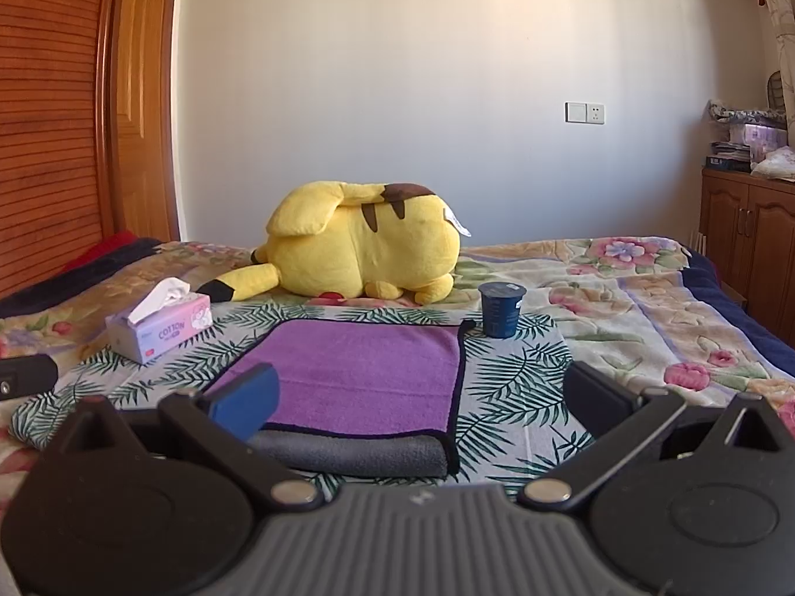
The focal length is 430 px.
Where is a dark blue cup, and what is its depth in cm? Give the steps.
Location: (500, 296)
Endpoints: (502, 282), (502, 338)
Apparent span = 338 − 282 = 56 px
True span ≈ 7.9 cm
Depth = focal length × true span ÷ apparent span = 430 × 7.9 ÷ 56 = 60.7 cm
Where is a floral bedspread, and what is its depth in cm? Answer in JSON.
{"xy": [617, 299], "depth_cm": 75.7}
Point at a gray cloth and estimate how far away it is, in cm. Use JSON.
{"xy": [419, 454], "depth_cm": 32.4}
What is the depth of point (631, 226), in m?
1.706
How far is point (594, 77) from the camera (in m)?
1.562
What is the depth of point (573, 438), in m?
0.368
